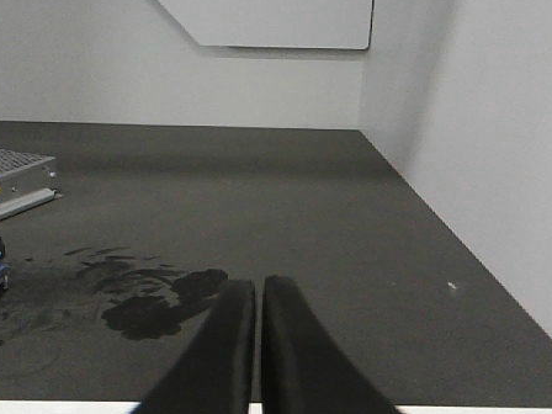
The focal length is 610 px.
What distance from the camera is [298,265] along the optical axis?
472 millimetres

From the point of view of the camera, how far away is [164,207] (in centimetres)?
59.1

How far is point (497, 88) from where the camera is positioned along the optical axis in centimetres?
47.3

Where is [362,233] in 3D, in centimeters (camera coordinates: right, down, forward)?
(7.6, 2.3, 54.1)

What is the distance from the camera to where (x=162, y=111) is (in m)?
0.980

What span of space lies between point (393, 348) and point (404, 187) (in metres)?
0.339

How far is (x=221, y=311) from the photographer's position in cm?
10.2

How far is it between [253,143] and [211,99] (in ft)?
0.492

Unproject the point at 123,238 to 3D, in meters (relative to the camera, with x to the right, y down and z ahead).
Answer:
(-0.128, 0.026, 0.512)

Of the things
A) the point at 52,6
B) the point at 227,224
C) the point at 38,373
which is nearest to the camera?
the point at 38,373

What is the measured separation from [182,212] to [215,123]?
43.7 centimetres

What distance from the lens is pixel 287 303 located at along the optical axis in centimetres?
10.5

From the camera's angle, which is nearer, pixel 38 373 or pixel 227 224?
pixel 38 373

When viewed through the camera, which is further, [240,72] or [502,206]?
[240,72]

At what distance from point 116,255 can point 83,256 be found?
0.083 feet

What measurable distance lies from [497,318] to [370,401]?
356mm

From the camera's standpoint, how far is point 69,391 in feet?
1.034

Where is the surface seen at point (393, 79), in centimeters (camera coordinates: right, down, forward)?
(15.0, -16.4, 77.8)

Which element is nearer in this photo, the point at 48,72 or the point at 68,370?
the point at 68,370

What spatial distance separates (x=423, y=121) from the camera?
0.651 metres

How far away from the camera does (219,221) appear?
1.836ft

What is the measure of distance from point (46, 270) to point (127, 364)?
0.143 meters

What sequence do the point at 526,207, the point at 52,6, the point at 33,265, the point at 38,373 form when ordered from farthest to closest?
the point at 52,6 > the point at 33,265 > the point at 526,207 > the point at 38,373
